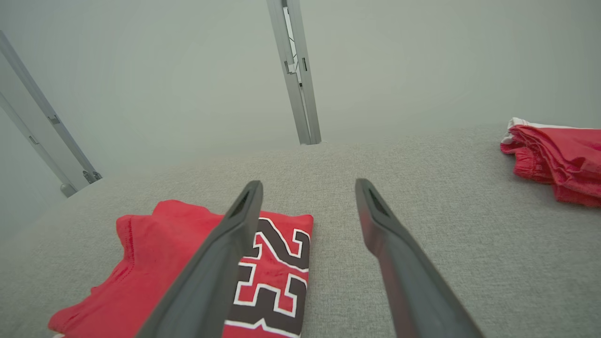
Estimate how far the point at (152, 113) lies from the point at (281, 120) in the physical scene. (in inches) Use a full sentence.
distance from the point at (281, 120) to the point at (152, 113) is roughly 19.0 inches
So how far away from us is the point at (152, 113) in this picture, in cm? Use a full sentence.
The point at (152, 113) has a depth from the camera of 83.3 centimetres.
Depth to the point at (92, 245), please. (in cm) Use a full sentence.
The distance between the lens and the point at (92, 245) is 31.5 centimetres.
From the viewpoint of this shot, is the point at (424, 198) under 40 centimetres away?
Yes.
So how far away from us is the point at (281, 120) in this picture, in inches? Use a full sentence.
The point at (281, 120) is at a depth of 30.1 inches.
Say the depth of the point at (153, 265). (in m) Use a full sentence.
Relative to the camera, the point at (153, 265) sits at a depth of 0.223 metres.
